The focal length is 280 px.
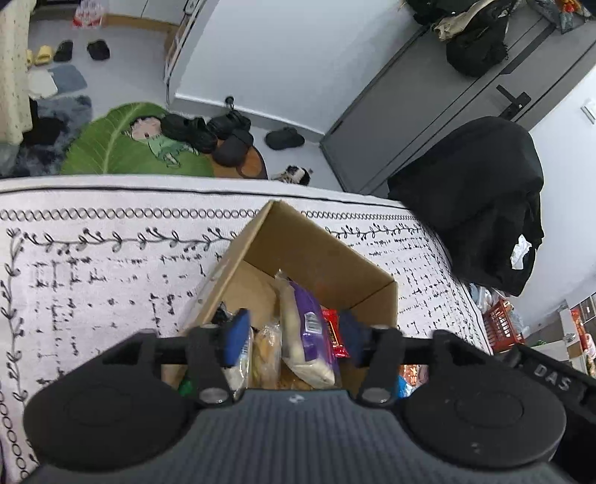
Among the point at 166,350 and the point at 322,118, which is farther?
the point at 322,118

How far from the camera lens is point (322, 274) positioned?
277 millimetres

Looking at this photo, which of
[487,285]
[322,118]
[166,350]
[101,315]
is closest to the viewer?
[166,350]

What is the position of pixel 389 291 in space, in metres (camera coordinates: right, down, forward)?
(0.093, 0.042, 0.259)

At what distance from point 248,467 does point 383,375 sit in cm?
4.6

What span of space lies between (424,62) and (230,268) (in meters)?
1.373

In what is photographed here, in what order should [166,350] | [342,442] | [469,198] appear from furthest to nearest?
[469,198] > [166,350] > [342,442]

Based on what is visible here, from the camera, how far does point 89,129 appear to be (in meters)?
0.722

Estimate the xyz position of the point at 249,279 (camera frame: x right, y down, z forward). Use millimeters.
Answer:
(-47, 32, 281)

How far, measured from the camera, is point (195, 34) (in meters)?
0.812

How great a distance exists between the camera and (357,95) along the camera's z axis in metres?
1.304

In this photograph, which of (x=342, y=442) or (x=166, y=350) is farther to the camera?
(x=166, y=350)

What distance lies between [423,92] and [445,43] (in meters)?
0.280

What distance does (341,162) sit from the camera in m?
1.439

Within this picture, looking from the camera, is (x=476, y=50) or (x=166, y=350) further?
(x=476, y=50)

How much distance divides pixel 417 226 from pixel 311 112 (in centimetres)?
104.6

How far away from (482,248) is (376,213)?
272mm

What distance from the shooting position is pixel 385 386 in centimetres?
6.4

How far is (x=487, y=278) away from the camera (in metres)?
0.583

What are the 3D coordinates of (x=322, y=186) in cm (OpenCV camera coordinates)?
(13.3, -30.0, 132.5)

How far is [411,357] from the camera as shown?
9.1 centimetres

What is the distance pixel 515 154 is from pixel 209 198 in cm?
58.9

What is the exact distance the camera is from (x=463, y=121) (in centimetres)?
89.6
